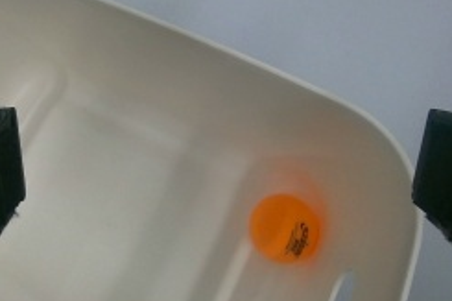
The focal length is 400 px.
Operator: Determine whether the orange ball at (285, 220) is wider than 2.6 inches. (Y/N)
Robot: N
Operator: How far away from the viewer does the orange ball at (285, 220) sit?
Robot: 10.0 inches
